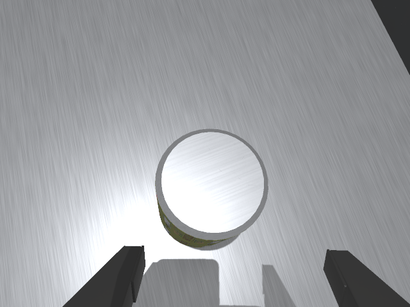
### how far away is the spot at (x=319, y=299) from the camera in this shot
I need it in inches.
11.8

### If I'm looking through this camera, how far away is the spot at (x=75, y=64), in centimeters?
34.9

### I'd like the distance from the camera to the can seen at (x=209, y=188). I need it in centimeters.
21.0

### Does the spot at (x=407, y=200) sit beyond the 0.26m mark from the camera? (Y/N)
Y

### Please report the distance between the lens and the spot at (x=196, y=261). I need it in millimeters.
300

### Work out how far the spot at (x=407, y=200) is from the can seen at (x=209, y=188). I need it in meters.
0.245

